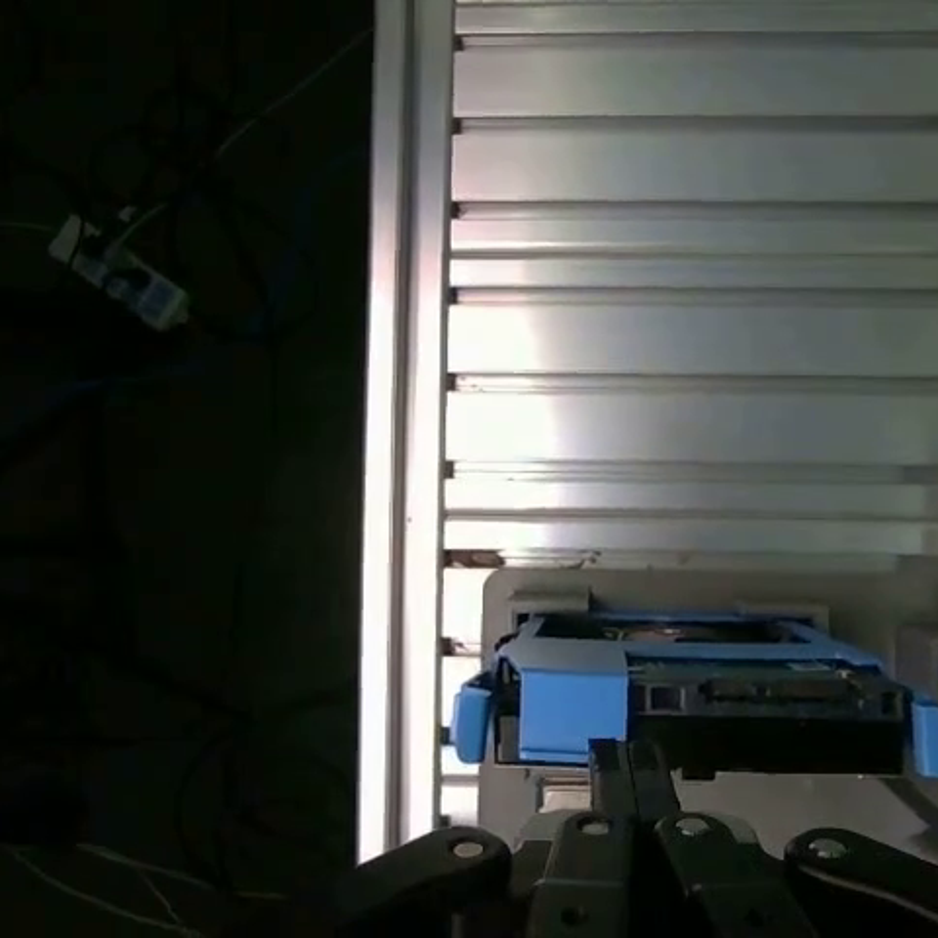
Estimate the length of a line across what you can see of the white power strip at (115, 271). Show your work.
Real span ≈ 24.5 cm
Opposite edges: (59, 231), (184, 321)
Span in the image = √((184 − 59)² + (321 − 231)²) = 154 px
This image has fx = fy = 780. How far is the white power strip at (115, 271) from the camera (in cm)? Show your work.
Distance = focal length × real span / span in the image = 780 × 24.5 / 154 = 124.1 cm
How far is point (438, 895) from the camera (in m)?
0.10
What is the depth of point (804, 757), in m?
0.19
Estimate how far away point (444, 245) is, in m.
0.35
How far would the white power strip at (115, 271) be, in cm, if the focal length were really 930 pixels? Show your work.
Distance = focal length × real span / span in the image = 930 × 24.5 / 154 = 148.0 cm
